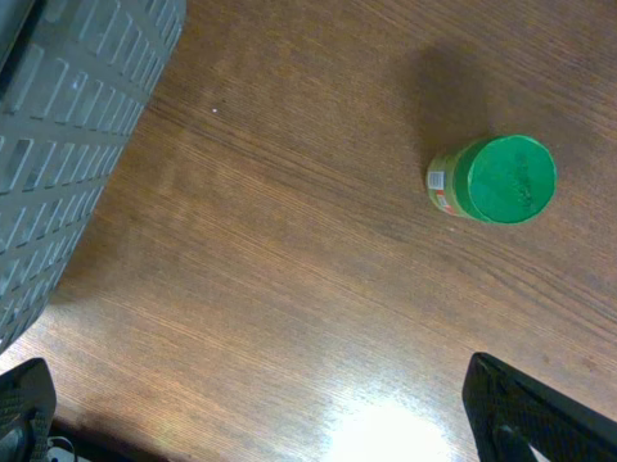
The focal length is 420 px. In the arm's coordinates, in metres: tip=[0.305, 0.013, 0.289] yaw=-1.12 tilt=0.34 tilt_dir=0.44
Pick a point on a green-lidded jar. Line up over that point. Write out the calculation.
Green-lidded jar: at (490, 180)
Spot straight below the gripper: (261, 232)
Offset right in the picture ≈ 0.168 m
Offset up in the picture ≈ 0.050 m
Picture right, in the arm's axes = (cos(yaw), sin(yaw)) = (cos(-1.12), sin(-1.12)) = (0.436, -0.900)
Picture up, in the arm's axes = (-sin(yaw), cos(yaw)) = (0.900, 0.436)
Move = offset right × picture right + offset up × picture up = 0.168 × (0.436, -0.900) + 0.050 × (0.900, 0.436) = (0.118, -0.129) m
New position = tip + move = (0.305, 0.013) + (0.118, -0.129) = (0.423, -0.116) m
Length of the move = √(0.118² + (-0.129)²) = 0.175 m
Lined up before moving (within 0.02 m)? 0.175 ≥ 0.02, so no
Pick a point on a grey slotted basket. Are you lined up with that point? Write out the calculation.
Grey slotted basket: at (13, 164)
Spot straight below the gripper: (261, 232)
Offset right in the picture ≈ -0.109 m
Offset up in the picture ≈ 0.052 m
Picture right, in the arm's axes = (cos(yaw), sin(yaw)) = (cos(-1.12), sin(-1.12)) = (0.436, -0.900)
Picture up, in the arm's axes = (-sin(yaw), cos(yaw)) = (0.900, 0.436)
Move = offset right × picture right + offset up × picture up = -0.109 × (0.436, -0.900) + 0.052 × (0.900, 0.436) = (-0.001, 0.121) m
New position = tip + move = (0.305, 0.013) + (-0.001, 0.121) = (0.304, 0.134) m
Length of the move = √((-0.001)² + 0.121²) = 0.121 m
Lined up (within 0.02 m)? 0.121 ≥ 0.02, so no
